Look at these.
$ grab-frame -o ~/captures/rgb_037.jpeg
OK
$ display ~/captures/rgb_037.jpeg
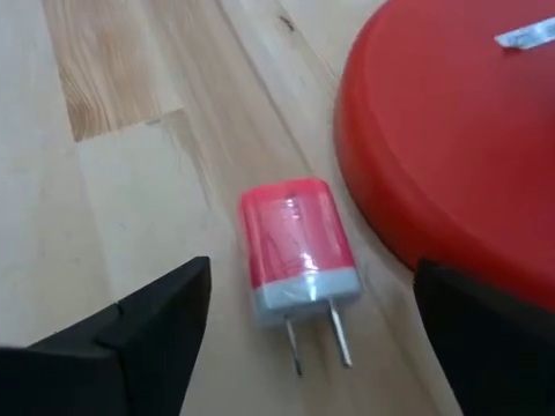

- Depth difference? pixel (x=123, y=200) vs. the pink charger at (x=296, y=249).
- 1.6 inches, approximately.
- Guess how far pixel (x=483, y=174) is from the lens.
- Its depth is about 4.4 inches.
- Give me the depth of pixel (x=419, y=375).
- I'd say 4.5 inches.
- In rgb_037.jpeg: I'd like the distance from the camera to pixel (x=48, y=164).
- About 5.6 inches.
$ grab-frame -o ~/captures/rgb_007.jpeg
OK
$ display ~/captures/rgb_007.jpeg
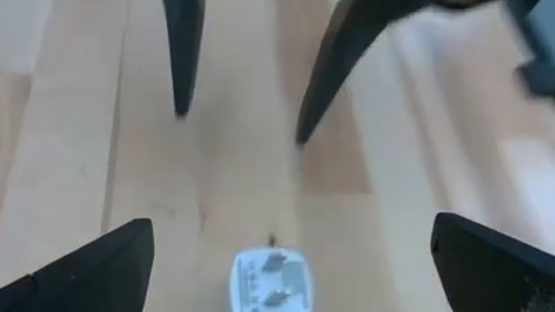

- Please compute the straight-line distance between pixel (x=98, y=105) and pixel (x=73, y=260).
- Close to 6.7 inches.
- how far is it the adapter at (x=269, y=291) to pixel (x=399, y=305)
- They're about 2.9 inches apart.
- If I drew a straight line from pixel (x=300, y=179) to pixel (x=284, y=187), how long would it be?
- About 0.4 inches.
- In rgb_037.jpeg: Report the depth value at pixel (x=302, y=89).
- Depth: 6.2 inches.
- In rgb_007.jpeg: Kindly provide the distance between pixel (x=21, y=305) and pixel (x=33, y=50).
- Somewhere around 8.7 inches.
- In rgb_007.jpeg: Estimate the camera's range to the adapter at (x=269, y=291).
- Roughly 6.4 inches from the viewpoint.
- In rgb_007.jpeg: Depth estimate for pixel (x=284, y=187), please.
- Close to 8.9 inches.
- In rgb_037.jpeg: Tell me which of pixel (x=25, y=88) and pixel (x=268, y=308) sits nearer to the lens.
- Pixel (x=268, y=308) is closest.
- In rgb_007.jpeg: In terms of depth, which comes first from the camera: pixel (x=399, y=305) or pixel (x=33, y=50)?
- Pixel (x=399, y=305) is closest.
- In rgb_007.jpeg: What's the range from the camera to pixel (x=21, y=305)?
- 2.4 inches, roughly.
